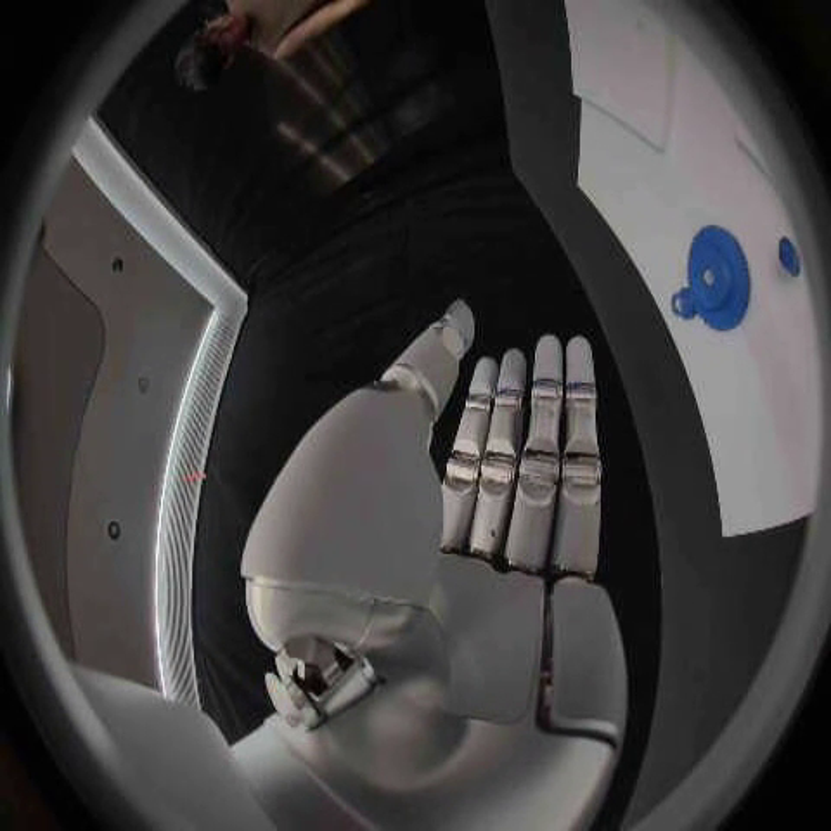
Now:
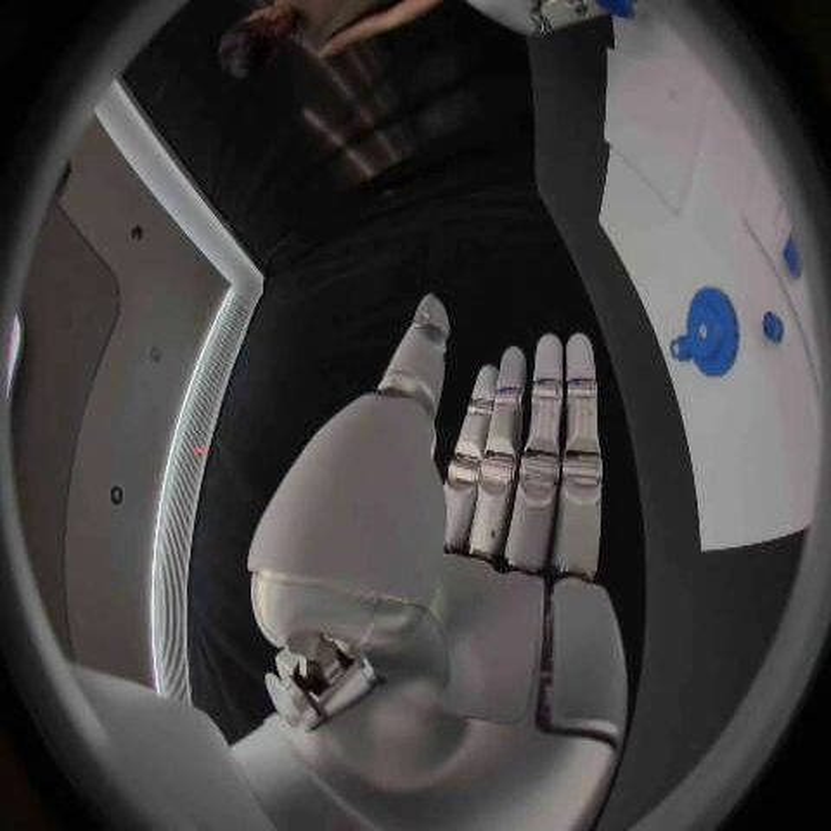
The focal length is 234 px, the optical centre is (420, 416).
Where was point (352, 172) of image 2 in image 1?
[327, 178]
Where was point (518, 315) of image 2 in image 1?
[504, 303]
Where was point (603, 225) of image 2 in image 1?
[582, 189]
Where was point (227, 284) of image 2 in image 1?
[211, 306]
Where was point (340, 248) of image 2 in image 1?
[321, 257]
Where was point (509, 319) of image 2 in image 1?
[496, 308]
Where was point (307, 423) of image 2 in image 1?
[296, 438]
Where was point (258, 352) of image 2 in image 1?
[246, 371]
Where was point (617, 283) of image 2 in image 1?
[605, 251]
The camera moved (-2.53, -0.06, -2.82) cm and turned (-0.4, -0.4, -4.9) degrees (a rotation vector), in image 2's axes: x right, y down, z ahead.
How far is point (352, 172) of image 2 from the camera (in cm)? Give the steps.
Same point in image 1: (327, 178)
Lens distortion: too large to triangulate
Estimated depth ≈ 88.6 cm
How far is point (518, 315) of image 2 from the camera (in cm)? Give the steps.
Same point in image 1: (504, 303)
Lens distortion: too large to triangulate
Estimated depth ≈ 63.8 cm
